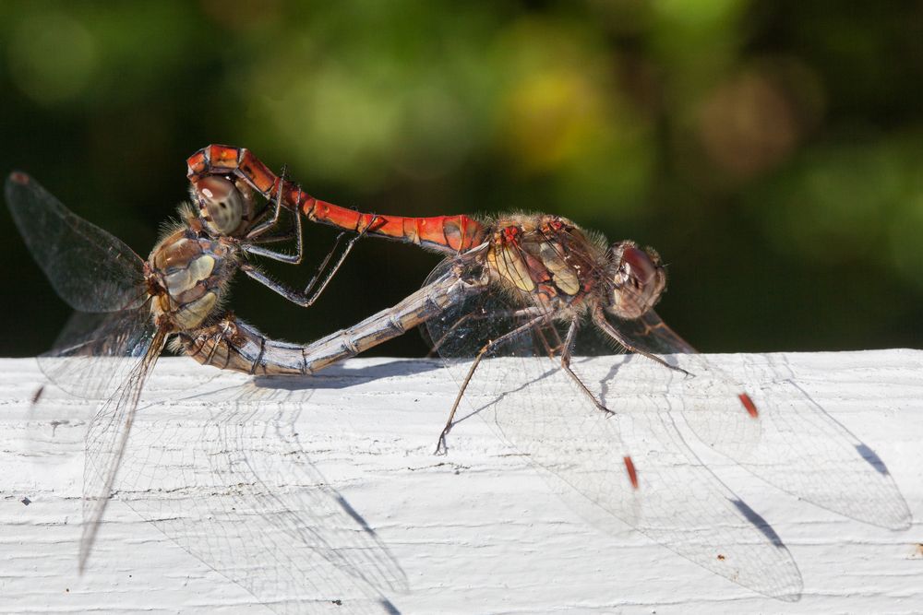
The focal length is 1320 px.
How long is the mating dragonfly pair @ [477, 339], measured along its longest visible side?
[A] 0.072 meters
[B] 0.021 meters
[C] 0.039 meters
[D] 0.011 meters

A

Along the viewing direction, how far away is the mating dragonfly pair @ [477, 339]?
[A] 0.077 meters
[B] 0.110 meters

B

